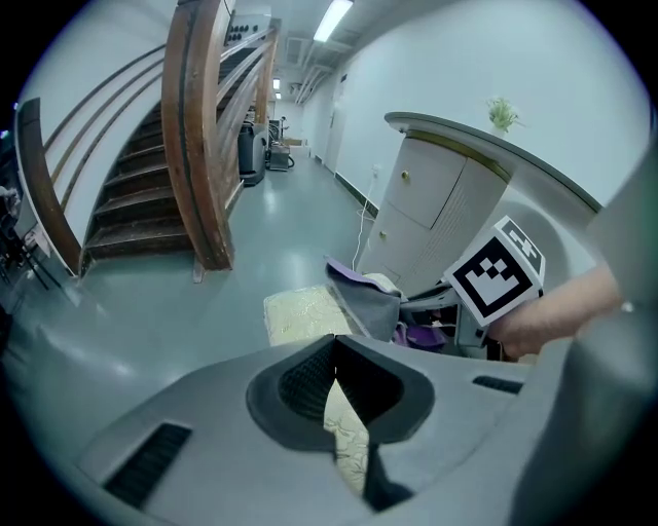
Need depth of the point at (231, 223) from the camera.
=> ~104.6 centimeters
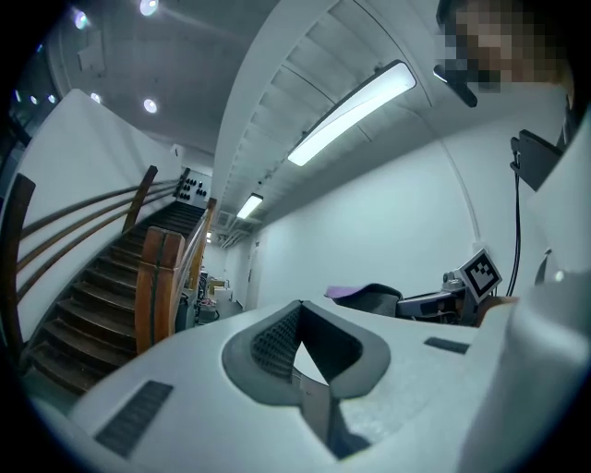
Need depth of the point at (279, 127) from the camera.
=> ~126.0 centimeters
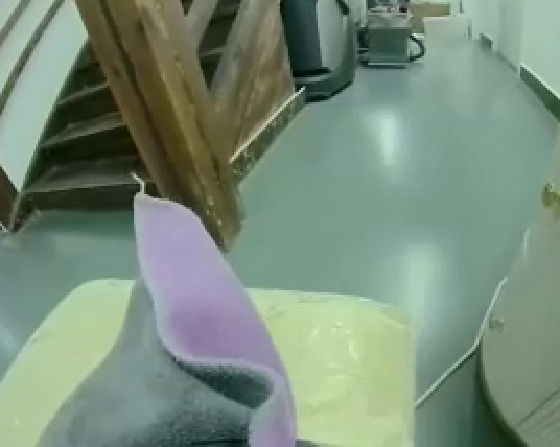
Need depth of the point at (490, 151) from the camera.
=> ~111.5 centimeters
